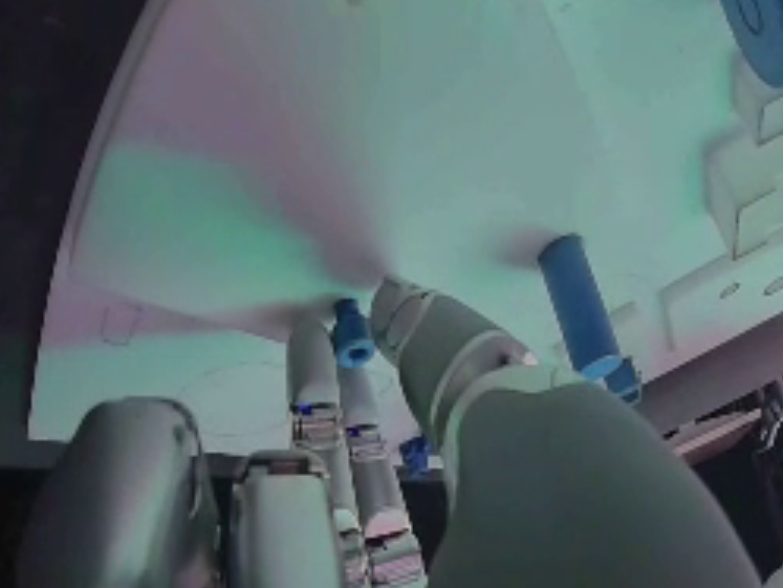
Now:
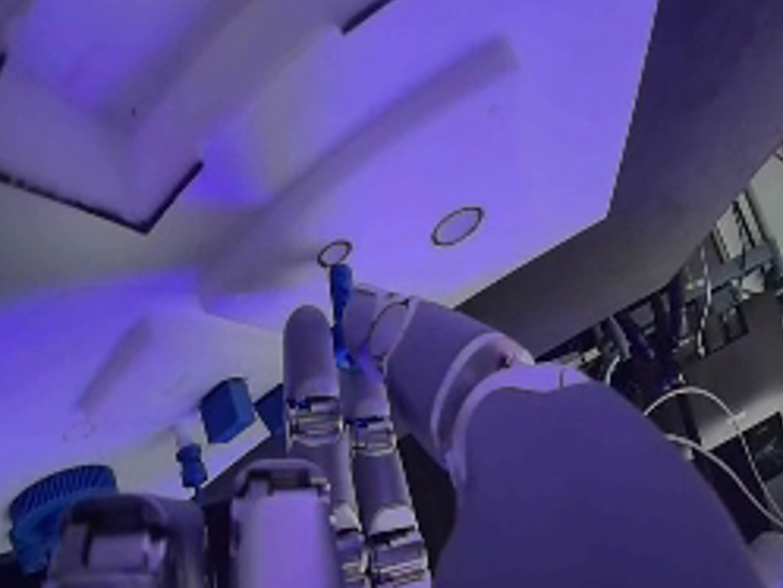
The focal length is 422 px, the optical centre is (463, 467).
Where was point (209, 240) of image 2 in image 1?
[692, 265]
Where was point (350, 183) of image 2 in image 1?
[759, 255]
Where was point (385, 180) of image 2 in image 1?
[768, 256]
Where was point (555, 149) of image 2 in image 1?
out of view
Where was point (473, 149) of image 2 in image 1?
out of view
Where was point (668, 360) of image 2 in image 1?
out of view
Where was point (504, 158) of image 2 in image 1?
out of view
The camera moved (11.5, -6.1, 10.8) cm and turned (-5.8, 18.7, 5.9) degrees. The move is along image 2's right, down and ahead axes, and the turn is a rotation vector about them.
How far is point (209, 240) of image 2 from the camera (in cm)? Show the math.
In image 1: (692, 265)
Lens distortion: too large to triangulate
Depth by eye ≈ 10.0 cm
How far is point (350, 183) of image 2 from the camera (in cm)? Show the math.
In image 1: (759, 255)
Lens distortion: too large to triangulate
Depth by eye ≈ 10.6 cm
